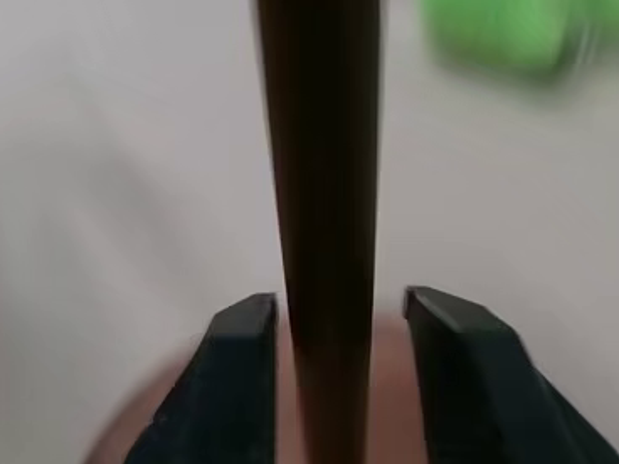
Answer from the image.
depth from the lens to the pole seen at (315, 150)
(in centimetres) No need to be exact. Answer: 7 centimetres
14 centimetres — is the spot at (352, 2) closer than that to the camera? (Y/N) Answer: Y
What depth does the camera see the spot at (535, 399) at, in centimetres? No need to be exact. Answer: 7 centimetres
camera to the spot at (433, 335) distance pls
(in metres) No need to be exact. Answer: 0.08 metres
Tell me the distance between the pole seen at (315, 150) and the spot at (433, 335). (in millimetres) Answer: 30 millimetres
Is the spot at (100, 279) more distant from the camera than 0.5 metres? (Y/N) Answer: N
